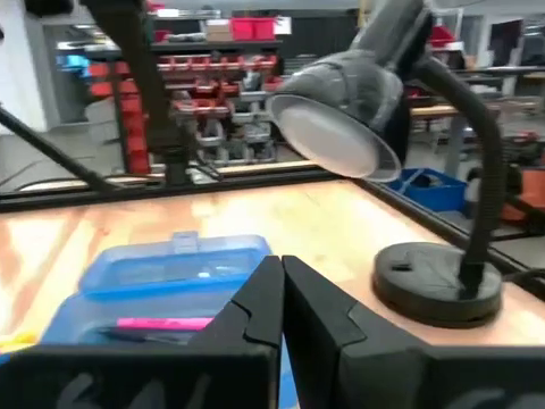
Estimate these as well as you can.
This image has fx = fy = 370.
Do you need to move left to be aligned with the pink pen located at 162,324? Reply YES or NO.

YES

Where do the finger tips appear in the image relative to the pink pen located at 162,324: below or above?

above

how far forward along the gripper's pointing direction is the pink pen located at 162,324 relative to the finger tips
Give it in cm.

18.9 centimeters

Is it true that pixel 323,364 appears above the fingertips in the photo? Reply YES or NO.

NO

